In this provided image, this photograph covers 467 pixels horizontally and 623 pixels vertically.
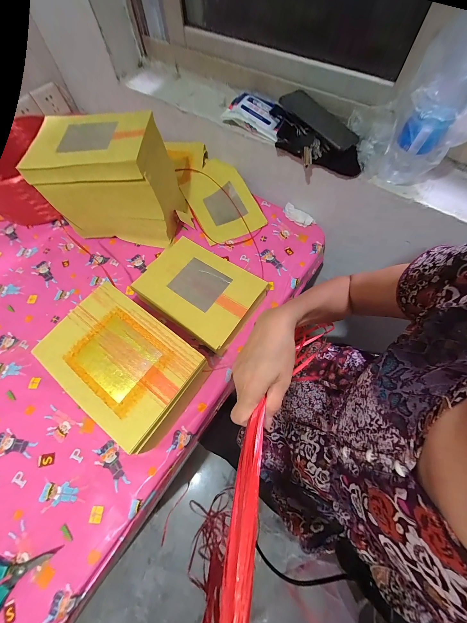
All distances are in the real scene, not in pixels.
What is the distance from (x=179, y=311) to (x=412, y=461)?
388 millimetres

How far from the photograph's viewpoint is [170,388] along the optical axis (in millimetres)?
347

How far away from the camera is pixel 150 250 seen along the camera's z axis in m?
0.587

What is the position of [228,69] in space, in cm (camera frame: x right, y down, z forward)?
(-1.2, -56.7, 55.9)

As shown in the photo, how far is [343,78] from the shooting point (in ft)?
1.540

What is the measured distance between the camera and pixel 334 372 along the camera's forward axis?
1.551 ft

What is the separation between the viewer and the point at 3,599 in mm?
326

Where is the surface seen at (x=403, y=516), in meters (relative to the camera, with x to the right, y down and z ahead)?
(0.151, 0.181, 0.211)

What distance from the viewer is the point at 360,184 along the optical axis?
1.564 feet

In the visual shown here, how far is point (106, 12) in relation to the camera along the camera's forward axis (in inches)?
22.94

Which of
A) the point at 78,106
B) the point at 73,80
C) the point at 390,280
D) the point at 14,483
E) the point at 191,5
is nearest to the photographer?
the point at 390,280

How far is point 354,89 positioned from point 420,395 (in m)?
0.578

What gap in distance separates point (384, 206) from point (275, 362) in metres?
0.421

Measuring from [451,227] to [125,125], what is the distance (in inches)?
25.51

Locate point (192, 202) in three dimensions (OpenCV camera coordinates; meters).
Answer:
(-0.108, -0.289, 0.632)

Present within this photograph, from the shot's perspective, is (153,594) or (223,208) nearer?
(223,208)

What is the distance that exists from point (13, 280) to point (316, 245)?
2.340ft

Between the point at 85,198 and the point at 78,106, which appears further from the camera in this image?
the point at 78,106

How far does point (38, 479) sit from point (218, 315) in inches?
15.76

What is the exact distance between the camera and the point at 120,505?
1.223 feet

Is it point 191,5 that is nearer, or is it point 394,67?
point 394,67

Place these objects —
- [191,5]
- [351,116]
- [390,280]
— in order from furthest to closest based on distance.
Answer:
[191,5] > [351,116] > [390,280]

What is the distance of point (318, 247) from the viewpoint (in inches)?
22.18
